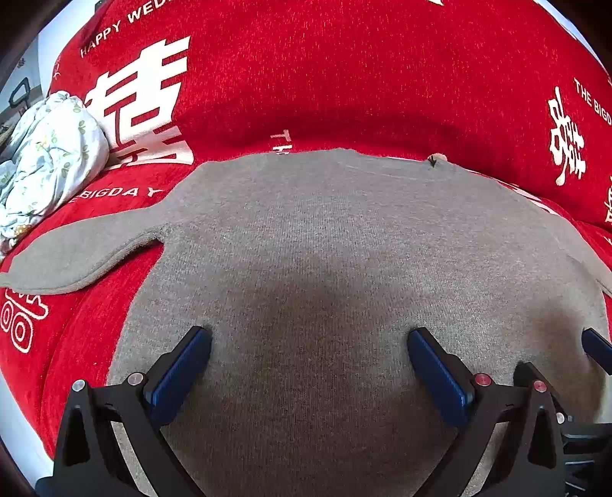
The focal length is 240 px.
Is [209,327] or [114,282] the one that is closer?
[209,327]

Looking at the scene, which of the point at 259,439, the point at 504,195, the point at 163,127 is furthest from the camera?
the point at 163,127

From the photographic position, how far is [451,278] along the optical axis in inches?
5.09

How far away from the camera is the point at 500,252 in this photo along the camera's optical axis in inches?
5.73

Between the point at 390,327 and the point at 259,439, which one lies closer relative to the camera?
the point at 259,439

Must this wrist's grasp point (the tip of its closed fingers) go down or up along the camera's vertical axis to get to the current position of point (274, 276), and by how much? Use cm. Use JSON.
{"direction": "up", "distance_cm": 2.6}

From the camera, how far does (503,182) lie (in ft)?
0.99

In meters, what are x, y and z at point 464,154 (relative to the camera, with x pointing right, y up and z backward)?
(0.247, 0.169, -0.286)

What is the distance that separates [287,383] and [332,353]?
0.96 inches

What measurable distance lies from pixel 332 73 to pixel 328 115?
0.06m

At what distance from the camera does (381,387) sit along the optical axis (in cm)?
8.9

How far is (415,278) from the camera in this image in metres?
0.13

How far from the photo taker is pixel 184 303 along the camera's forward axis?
118 mm

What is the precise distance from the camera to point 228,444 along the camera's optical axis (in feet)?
0.24

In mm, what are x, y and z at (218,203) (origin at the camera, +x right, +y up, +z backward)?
(-79, 51, -193)

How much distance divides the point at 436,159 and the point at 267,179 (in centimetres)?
23.2

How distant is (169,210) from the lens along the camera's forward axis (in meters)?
0.20

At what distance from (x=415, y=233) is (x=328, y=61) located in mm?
260

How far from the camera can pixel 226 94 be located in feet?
0.89

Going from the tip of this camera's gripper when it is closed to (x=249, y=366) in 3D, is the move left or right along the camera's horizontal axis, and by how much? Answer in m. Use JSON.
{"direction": "left", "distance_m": 0.026}

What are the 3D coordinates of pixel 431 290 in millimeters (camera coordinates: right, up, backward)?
(72, -17, -124)

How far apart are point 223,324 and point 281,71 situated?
32.0 centimetres

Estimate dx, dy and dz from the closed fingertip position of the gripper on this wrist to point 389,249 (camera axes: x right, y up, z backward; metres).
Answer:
(0.054, 0.043, -0.019)

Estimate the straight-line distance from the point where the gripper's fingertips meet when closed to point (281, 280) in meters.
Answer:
0.03

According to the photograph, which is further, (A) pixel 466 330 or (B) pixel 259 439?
(A) pixel 466 330

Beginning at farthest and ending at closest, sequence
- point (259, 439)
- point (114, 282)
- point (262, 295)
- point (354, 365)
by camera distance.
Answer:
point (114, 282) → point (262, 295) → point (354, 365) → point (259, 439)

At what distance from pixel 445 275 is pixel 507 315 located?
0.170 ft
